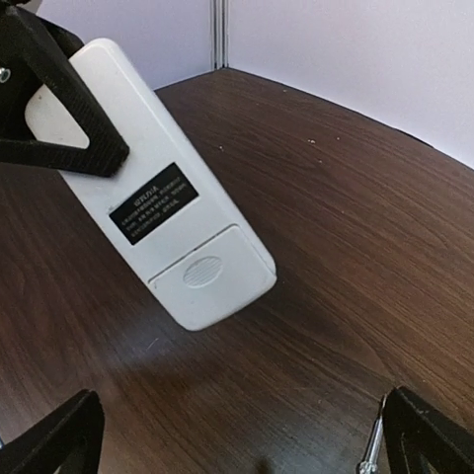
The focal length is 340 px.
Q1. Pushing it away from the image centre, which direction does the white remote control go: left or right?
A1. left

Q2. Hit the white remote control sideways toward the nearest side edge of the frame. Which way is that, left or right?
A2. left

